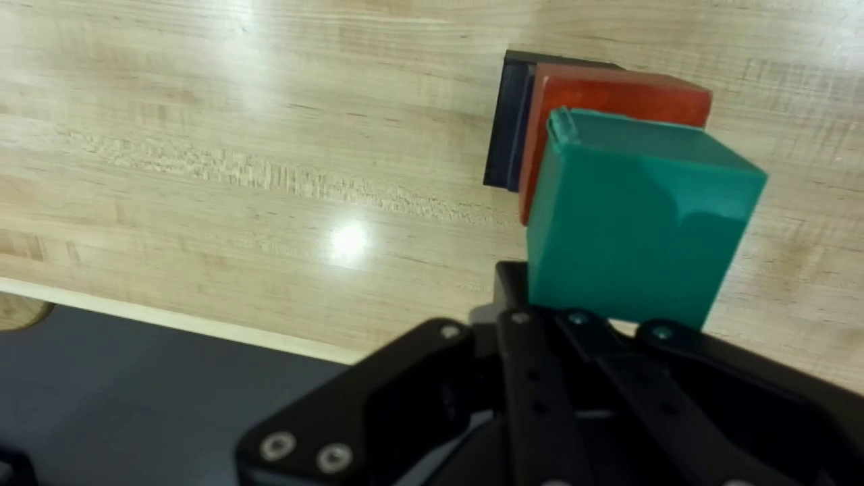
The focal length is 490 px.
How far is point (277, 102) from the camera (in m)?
0.344
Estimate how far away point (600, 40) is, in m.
0.292
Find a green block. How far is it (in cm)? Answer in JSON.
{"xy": [646, 198], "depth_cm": 11.7}
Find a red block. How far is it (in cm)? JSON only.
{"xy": [637, 95], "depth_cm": 14.6}
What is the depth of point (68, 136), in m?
0.384
